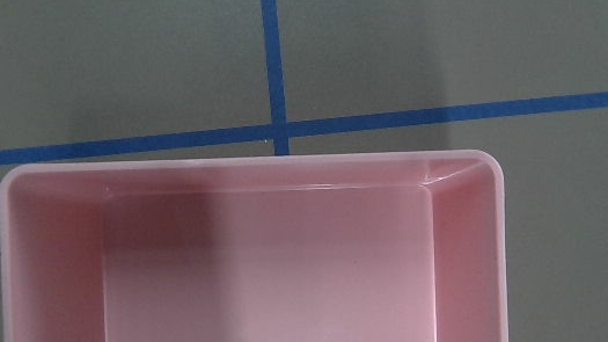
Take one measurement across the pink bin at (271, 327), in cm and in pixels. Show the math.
Real size: about 24.4 cm
Edges: (5, 340), (507, 323)
Size in pixels = sqrt((507 - 5)^2 + (340 - 323)^2) = 502 px
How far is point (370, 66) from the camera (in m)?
0.356
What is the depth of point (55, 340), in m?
0.298
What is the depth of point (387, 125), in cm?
35.7
